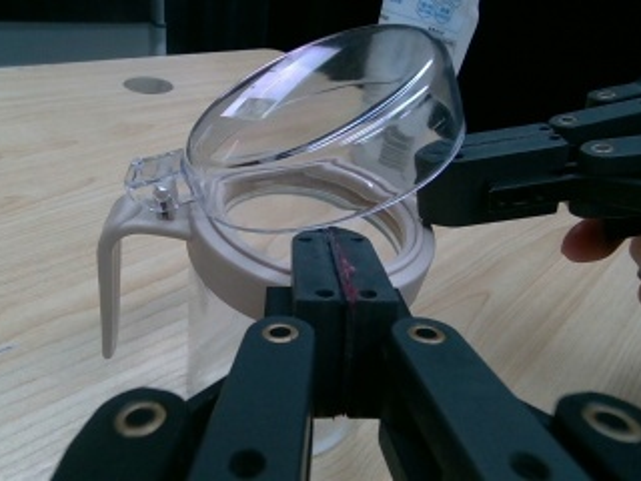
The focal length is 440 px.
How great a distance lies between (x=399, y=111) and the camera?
11.0 cm

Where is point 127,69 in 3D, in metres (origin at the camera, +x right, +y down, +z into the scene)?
(-0.214, -0.189, 0.463)

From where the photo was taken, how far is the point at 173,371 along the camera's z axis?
187mm

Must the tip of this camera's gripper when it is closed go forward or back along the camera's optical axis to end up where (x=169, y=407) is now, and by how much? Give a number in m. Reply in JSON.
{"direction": "back", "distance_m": 0.057}

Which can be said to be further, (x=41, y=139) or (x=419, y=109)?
(x=41, y=139)

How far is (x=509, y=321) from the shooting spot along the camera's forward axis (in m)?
0.262

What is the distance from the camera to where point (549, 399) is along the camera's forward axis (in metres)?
0.221

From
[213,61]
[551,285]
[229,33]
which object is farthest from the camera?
[229,33]

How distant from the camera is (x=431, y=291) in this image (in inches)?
10.56

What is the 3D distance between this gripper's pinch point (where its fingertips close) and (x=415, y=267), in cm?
2.4

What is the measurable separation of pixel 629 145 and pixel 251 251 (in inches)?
4.09

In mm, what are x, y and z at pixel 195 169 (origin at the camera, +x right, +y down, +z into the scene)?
(-34, -19, 115)

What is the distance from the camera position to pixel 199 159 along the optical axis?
0.374ft

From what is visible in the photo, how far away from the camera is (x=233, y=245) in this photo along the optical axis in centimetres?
10.5

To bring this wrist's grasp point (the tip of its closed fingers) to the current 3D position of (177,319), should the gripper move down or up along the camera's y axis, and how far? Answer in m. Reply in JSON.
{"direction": "down", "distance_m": 0.032}

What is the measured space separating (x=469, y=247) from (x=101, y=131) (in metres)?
0.301

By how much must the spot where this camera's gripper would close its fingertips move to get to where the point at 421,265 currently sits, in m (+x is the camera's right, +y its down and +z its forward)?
(0.026, -0.001, 0.002)

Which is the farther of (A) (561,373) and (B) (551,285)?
(B) (551,285)

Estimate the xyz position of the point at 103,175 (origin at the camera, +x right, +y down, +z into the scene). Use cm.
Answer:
(-15.3, -4.6, 29.4)

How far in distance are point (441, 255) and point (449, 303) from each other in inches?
1.85

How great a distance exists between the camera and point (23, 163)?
285 mm

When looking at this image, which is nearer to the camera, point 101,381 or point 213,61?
point 101,381

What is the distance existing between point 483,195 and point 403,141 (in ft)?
0.120

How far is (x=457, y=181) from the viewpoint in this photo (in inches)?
5.07

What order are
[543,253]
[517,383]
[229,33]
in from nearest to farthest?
[517,383] → [543,253] → [229,33]

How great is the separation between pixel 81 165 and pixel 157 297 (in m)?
0.144

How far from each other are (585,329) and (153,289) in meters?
0.252
